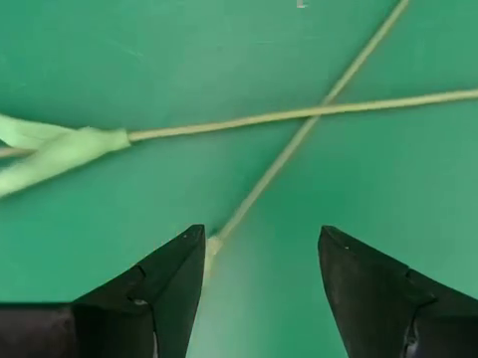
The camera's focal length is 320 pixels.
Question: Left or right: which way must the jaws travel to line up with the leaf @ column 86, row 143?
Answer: left

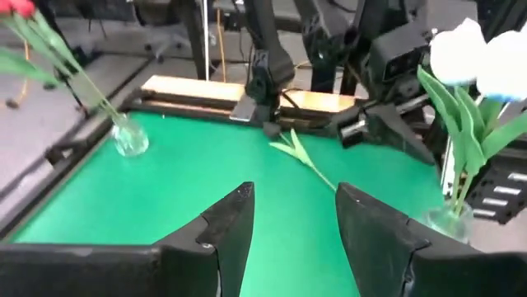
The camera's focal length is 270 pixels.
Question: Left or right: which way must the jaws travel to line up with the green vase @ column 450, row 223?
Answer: right

